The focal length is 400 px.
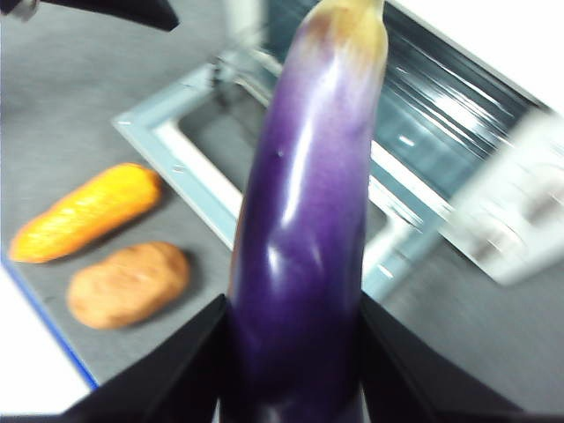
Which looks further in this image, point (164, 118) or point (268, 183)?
point (164, 118)

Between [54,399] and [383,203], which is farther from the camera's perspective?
[383,203]

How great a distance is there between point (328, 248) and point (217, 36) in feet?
1.61

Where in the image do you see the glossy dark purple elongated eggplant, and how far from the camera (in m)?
[304, 229], 0.088 m

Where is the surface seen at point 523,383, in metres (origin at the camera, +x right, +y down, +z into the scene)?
(0.203, 0.151, 0.346)

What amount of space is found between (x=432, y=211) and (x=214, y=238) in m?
0.21

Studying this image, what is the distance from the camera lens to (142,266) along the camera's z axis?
0.32m

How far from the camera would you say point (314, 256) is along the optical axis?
0.287 feet

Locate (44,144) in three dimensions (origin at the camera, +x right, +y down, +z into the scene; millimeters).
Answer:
(-259, -70, 423)

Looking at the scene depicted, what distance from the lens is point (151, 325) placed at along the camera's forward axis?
1.142ft

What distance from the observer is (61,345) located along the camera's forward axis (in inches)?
13.29

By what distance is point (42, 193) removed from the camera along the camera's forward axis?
1.302 feet

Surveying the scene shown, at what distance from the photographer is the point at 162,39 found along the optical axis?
50.2cm

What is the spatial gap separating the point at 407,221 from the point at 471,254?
66 millimetres

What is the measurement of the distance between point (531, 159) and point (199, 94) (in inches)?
12.52

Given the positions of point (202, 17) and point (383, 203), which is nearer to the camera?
point (383, 203)

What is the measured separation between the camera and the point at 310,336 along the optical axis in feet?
0.28

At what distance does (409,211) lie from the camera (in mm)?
390
